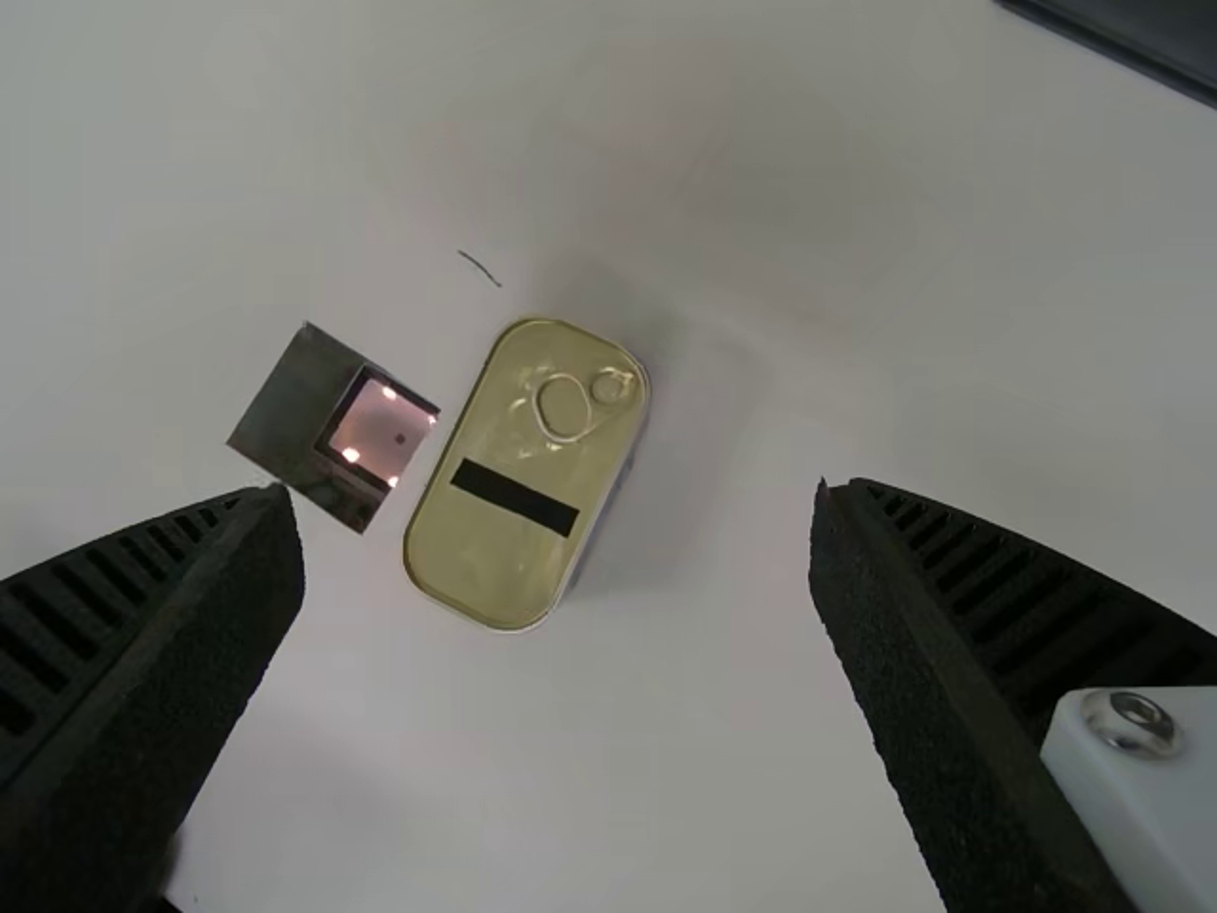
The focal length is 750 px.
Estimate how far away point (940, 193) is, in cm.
28.5
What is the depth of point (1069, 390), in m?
0.27
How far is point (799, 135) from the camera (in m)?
0.29
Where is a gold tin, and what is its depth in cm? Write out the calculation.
Pixel: (539, 451)
Edge pixels: (461, 613), (594, 336)
Span in the image = sqrt((594 - 461)^2 + (613 - 336)^2) = 307 px
Physical span ≈ 10.0 cm
Depth = focal length * physical span / span in the image = 750 * 10.0 / 307 = 24.4 cm
